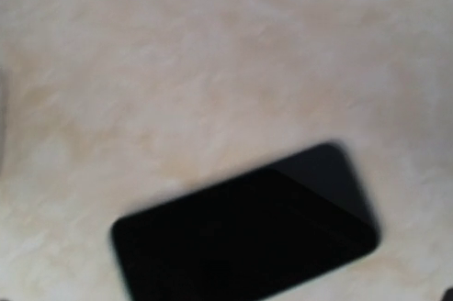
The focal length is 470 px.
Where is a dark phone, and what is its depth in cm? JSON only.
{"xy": [242, 239], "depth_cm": 25.4}
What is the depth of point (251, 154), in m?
0.281
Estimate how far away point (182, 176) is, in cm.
27.6
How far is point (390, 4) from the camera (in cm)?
32.2
